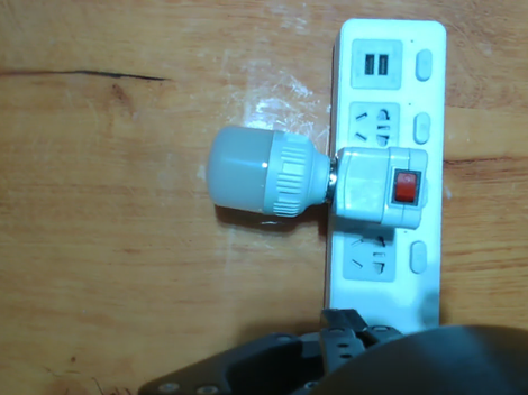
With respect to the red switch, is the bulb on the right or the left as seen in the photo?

Left

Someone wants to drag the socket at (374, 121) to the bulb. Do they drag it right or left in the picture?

Left

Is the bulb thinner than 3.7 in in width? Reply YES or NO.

YES

